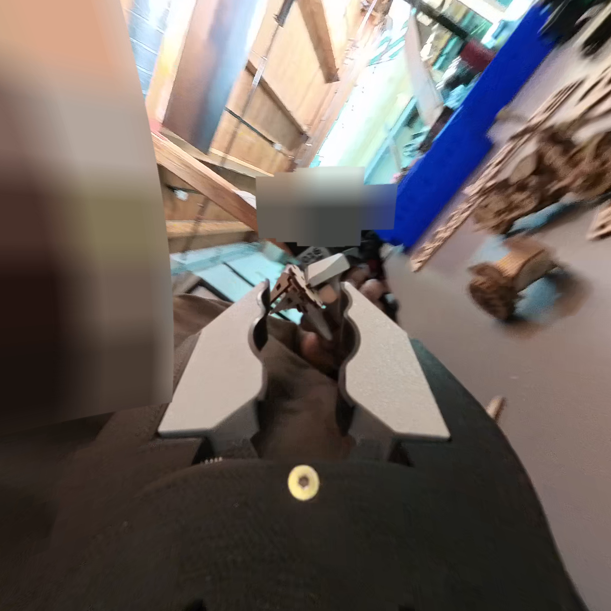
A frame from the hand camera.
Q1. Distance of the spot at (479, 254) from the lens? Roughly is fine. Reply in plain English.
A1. Measured from the camera, the spot at (479, 254) is 28 centimeters away.

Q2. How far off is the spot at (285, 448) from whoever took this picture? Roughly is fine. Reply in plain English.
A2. The z-distance from the camera to the spot at (285, 448) is 24 centimeters.

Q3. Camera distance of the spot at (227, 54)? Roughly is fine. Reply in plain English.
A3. The spot at (227, 54) appears at a camera distance of 202 centimeters.

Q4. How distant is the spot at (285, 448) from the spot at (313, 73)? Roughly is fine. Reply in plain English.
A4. Taking depth into account, the spot at (313, 73) and the spot at (285, 448) are 647 centimeters apart.

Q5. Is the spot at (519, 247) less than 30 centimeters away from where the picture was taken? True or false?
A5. True

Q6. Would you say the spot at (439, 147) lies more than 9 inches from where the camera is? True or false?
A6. True

